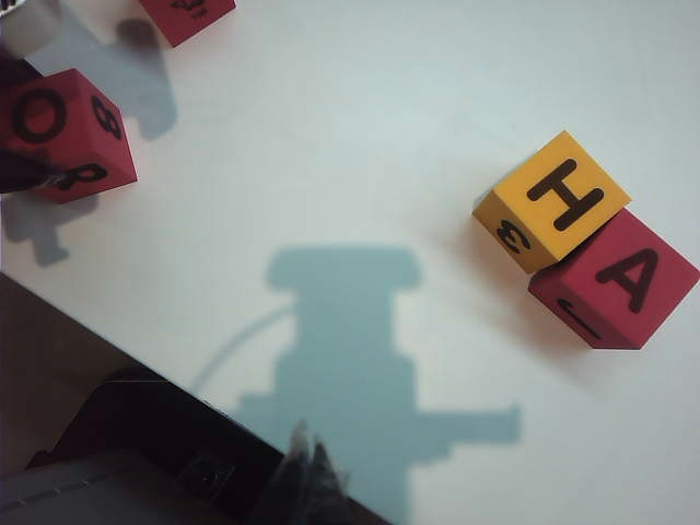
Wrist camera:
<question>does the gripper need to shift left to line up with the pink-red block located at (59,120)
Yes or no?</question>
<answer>Yes</answer>
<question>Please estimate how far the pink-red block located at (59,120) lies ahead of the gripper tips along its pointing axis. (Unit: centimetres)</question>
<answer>19.9</answer>
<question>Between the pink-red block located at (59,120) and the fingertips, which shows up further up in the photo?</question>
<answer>The pink-red block located at (59,120)</answer>
